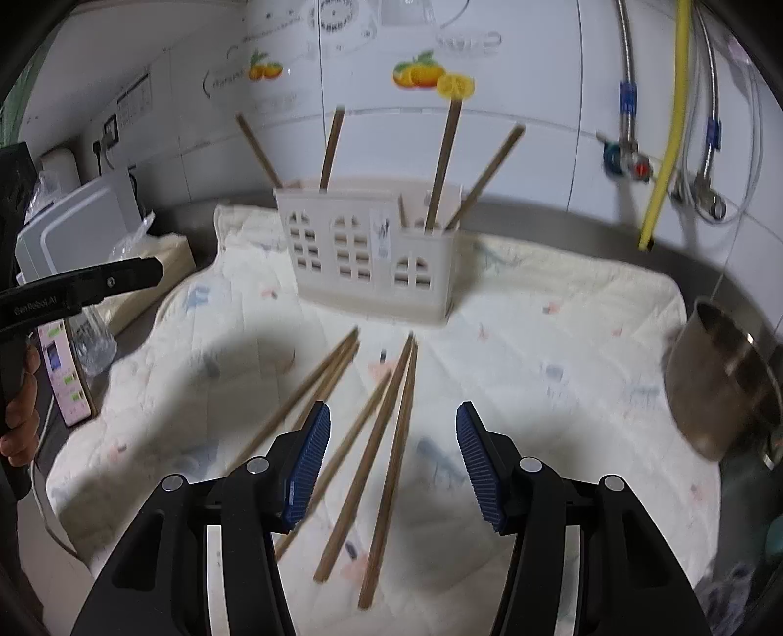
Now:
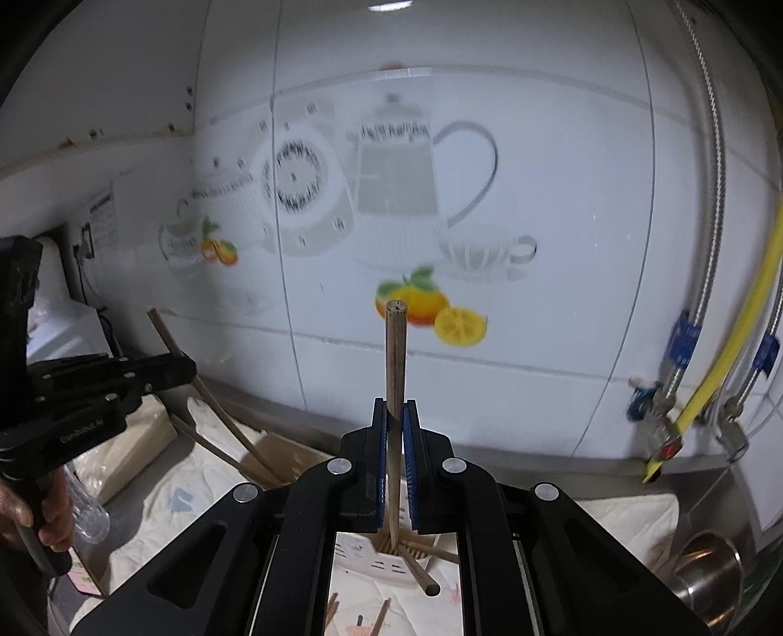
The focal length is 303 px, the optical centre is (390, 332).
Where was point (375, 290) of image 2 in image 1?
[392, 69]
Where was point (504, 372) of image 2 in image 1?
[493, 119]
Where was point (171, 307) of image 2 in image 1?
[206, 137]
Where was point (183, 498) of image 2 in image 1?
[200, 293]
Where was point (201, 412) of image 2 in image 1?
[229, 213]
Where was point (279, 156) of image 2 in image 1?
[322, 3]
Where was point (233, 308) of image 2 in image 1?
[272, 111]
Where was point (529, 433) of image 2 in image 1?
[523, 179]
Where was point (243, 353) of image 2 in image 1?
[276, 149]
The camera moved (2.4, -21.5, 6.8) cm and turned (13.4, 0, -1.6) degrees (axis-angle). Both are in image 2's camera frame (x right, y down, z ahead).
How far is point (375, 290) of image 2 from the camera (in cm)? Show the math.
In image 1: (392, 69)
Lens distortion: too large to triangulate
Depth ≈ 26.4 cm
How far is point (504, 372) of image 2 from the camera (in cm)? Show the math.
In image 1: (493, 119)
Lens distortion: too large to triangulate
Depth ≈ 26.1 cm
